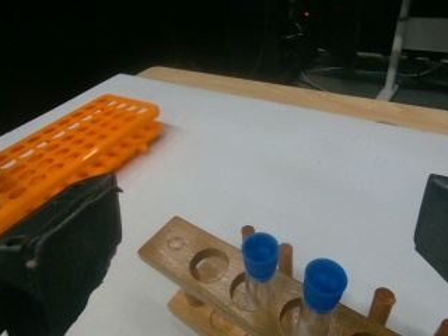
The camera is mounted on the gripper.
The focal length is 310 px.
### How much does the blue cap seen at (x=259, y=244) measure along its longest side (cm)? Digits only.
2.2

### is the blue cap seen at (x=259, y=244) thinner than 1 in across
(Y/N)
Y

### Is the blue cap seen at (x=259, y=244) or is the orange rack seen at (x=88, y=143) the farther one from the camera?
orange rack

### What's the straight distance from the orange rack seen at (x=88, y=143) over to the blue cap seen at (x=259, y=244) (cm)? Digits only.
30.7

